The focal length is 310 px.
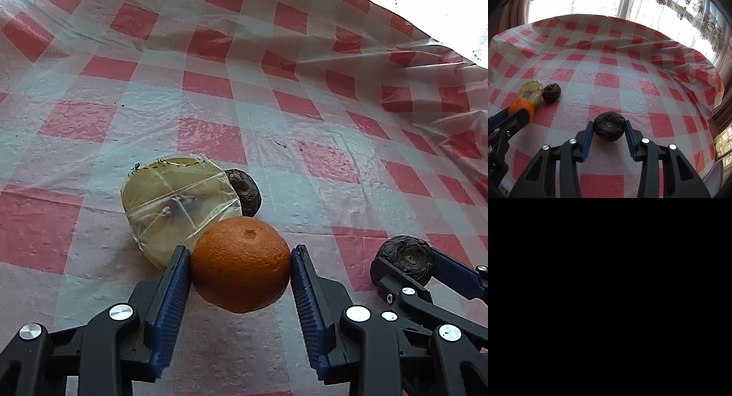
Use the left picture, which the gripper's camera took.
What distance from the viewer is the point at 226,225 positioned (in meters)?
0.121

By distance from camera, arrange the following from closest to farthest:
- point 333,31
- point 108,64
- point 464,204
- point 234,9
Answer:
point 108,64, point 464,204, point 234,9, point 333,31

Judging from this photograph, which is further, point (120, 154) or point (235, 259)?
point (120, 154)

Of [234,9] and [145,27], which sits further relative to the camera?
[234,9]

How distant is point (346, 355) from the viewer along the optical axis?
0.066 m

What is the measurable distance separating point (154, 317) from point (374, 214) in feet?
0.738

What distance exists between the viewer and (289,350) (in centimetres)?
14.7

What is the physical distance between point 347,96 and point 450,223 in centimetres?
27.4

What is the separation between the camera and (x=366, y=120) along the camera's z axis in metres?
0.413

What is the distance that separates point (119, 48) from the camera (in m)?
0.333

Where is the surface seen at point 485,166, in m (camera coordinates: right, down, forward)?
(0.391, -0.044, 0.390)

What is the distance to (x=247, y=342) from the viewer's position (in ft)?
0.473

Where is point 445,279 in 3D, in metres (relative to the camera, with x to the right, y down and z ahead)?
(0.132, 0.056, 0.169)

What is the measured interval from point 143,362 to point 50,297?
0.308ft

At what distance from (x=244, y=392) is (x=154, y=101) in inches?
9.84

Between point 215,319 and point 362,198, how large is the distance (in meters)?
0.177

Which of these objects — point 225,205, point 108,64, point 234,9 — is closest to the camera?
point 225,205

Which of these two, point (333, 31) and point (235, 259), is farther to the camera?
point (333, 31)

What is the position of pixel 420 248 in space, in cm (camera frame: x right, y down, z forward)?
(11.9, 3.6, 18.4)

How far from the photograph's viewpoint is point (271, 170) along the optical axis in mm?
251

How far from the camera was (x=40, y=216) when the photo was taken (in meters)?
0.152

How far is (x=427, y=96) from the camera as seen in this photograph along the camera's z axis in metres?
0.462

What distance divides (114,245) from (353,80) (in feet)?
1.553
